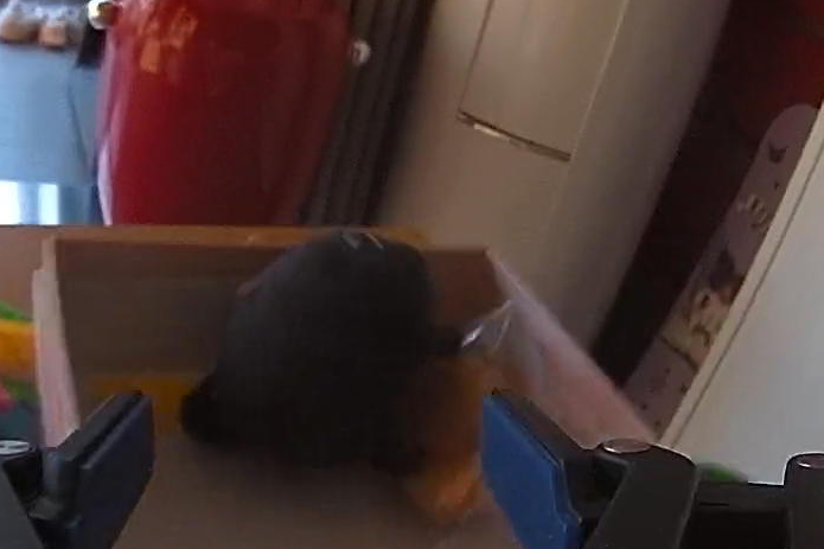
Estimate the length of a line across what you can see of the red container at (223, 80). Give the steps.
Physical span ~ 24.5 cm
Opposite edges: (102, 83), (335, 107)
Span in the image = sqrt((335 - 102)**2 + (107 - 83)**2) = 234 px
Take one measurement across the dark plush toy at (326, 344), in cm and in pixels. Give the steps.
Physical span ~ 8.1 cm
Opposite edges: (297, 463), (354, 231)
Span in the image = sqrt((354 - 297)**2 + (463 - 231)**2) = 239 px
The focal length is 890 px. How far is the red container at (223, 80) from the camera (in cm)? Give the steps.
Depth = focal length * physical span / span in the image = 890 * 24.5 / 234 = 93.2 cm
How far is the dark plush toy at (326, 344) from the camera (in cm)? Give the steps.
Depth = focal length * physical span / span in the image = 890 * 8.1 / 239 = 30.2 cm
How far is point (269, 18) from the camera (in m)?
0.851
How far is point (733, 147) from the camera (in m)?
1.027
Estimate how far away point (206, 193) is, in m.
0.905
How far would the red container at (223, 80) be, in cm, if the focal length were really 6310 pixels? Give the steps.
Depth = focal length * physical span / span in the image = 6310 * 24.5 / 234 = 660.7 cm
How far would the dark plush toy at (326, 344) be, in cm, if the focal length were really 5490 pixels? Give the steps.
Depth = focal length * physical span / span in the image = 5490 * 8.1 / 239 = 186.1 cm
